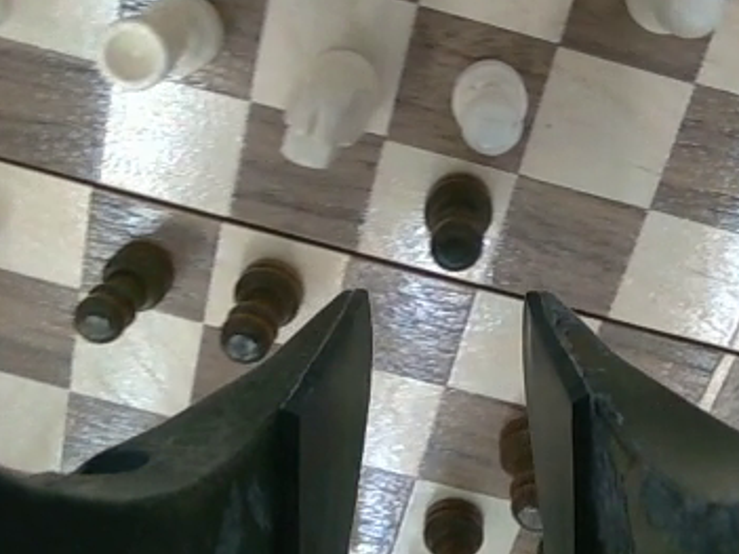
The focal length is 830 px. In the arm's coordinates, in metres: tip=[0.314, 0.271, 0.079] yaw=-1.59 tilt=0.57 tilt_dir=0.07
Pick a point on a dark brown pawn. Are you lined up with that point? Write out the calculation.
Dark brown pawn: pixel (140, 272)
Spot straight below the gripper: (446, 281)
Offset right in the image ≈ -0.070 m
Offset up in the image ≈ -0.005 m
Image right, in the arm's axes = (cos(yaw), sin(yaw)) = (cos(-1.59), sin(-1.59)) = (-0.019, -1.000)
Image up, in the arm's axes = (-sin(yaw), cos(yaw)) = (1.000, -0.019)
Move = offset right · image right + offset up · image up = -0.070 · (-0.019, -1.000) + (-0.005) · (1.000, -0.019) = (-0.004, 0.070) m
Goal = tip + move = (0.314, 0.271) + (-0.004, 0.070) = (0.310, 0.341) m
Distance to move = √((-0.004)² + 0.070²) = 0.070 m
Lined up (within 0.02 m)? 0.070 ≥ 0.02, so no
